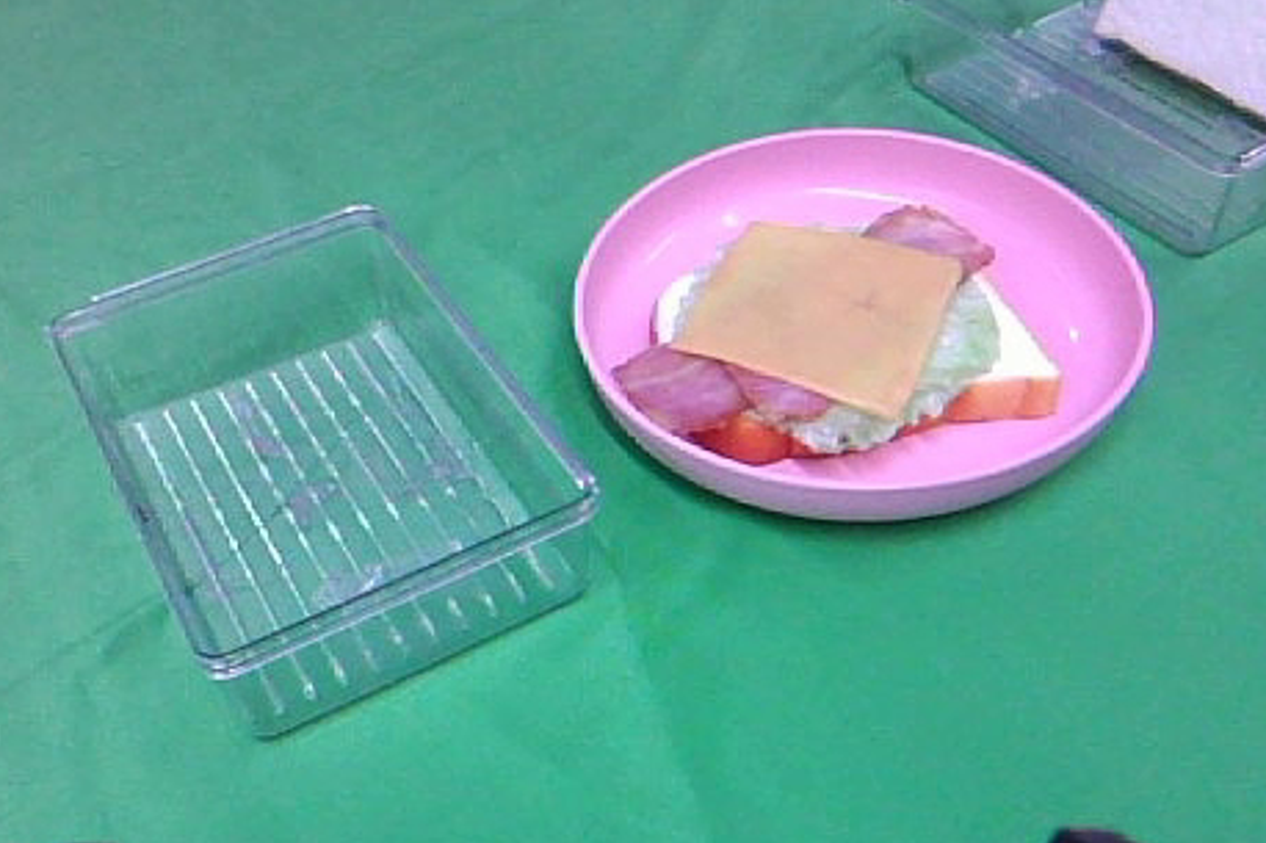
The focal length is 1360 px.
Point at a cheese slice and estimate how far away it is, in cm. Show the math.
Location: (825, 310)
Edges: (713, 269), (933, 342)
Size in the image = √((933 − 713)² + (342 − 269)²) = 232 px
True size ≈ 8.9 cm
Depth = focal length × true size / size in the image = 1360 × 8.9 / 232 = 52.2 cm
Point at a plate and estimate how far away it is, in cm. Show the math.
Location: (1065, 269)
Edges: (573, 323), (1154, 323)
Size in the image = 1154 − 573 = 581 px
True size ≈ 20.9 cm
Depth = focal length × true size / size in the image = 1360 × 20.9 / 581 = 48.9 cm
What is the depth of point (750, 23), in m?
0.704
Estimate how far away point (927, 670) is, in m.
0.436
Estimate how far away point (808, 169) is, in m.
0.577
